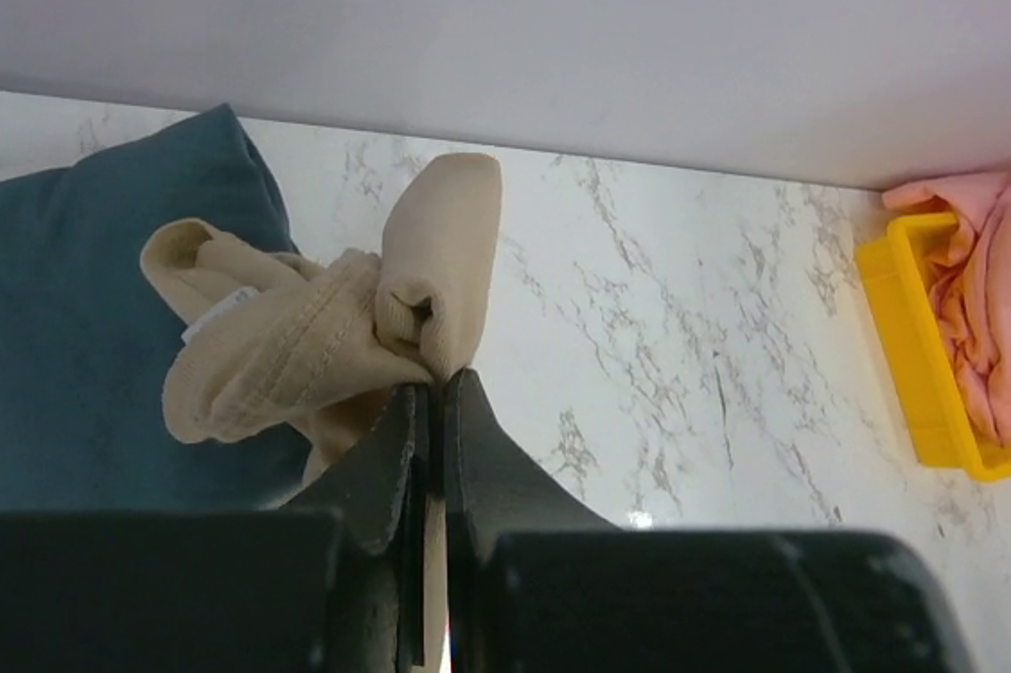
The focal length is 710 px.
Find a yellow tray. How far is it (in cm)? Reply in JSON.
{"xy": [922, 363], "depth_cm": 64.6}
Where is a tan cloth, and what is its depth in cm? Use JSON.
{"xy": [331, 329], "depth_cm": 13.9}
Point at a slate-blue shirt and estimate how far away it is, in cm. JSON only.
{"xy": [26, 309], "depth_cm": 31.6}
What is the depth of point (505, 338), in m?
0.546
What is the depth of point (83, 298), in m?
0.324
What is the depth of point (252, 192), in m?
0.363
